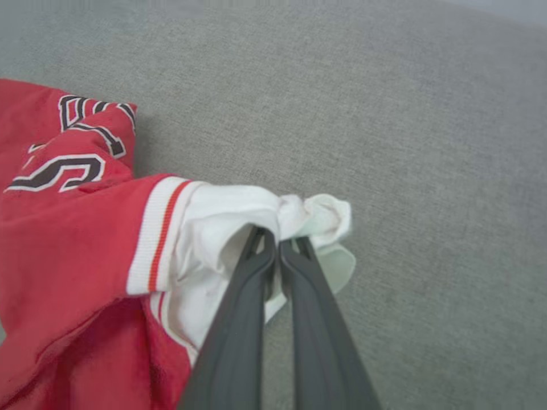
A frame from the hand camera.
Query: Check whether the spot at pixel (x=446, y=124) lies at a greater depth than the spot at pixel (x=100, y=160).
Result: yes
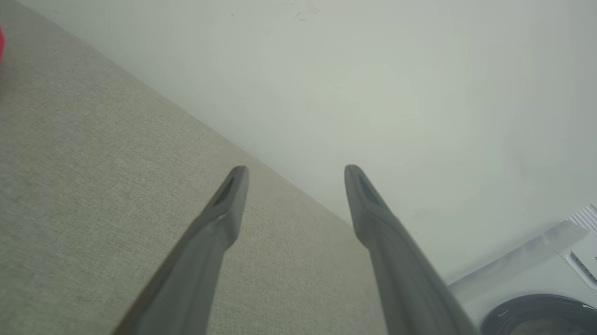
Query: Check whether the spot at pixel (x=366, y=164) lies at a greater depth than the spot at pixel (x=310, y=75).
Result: yes
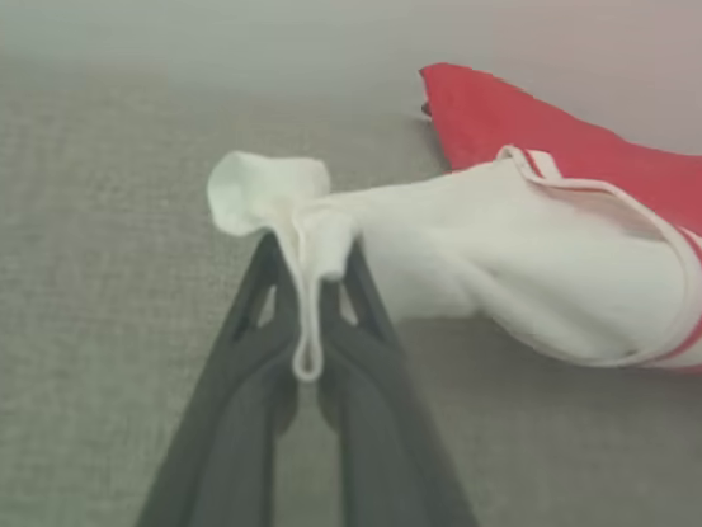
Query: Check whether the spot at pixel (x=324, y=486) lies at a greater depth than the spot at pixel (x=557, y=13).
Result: no
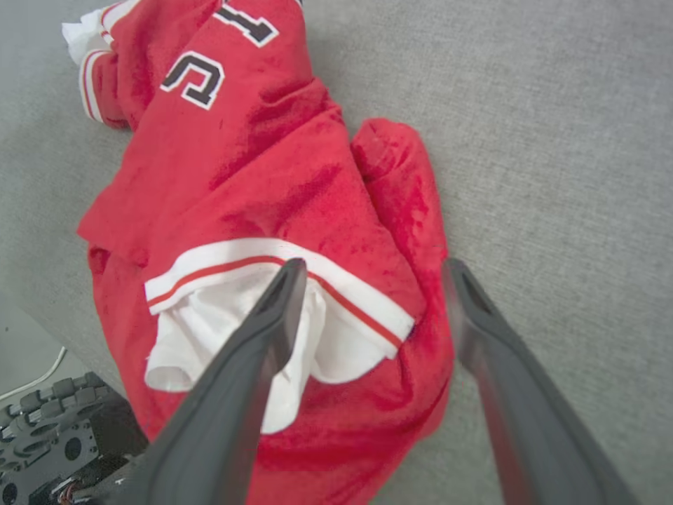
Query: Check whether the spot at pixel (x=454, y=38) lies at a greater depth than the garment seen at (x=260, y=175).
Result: yes
